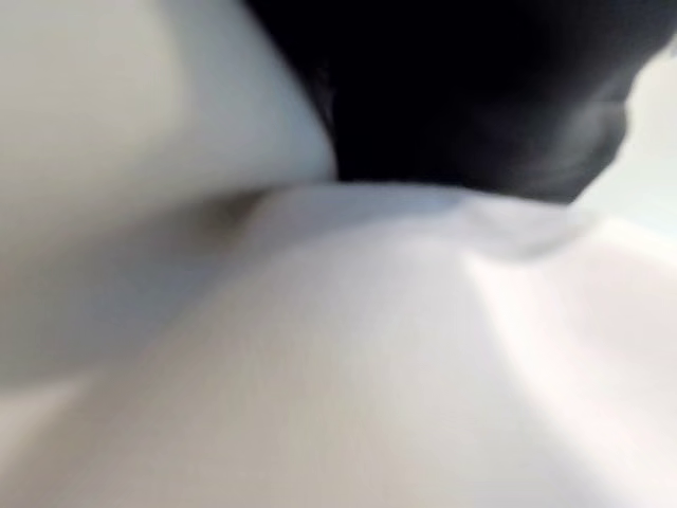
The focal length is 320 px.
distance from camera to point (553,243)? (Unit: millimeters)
Close to 73 millimeters.
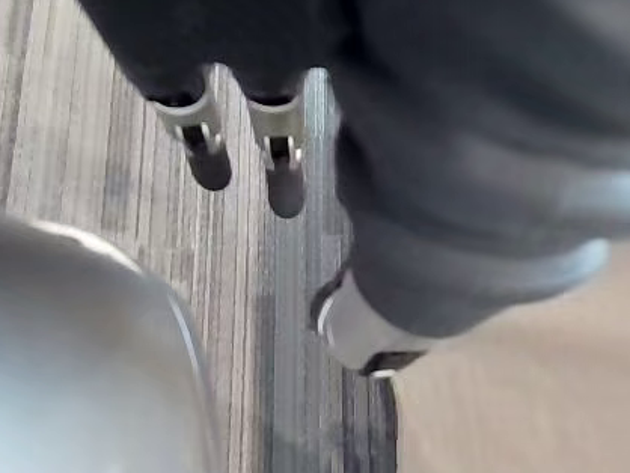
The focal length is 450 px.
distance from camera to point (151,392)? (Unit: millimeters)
Close to 150 millimeters.
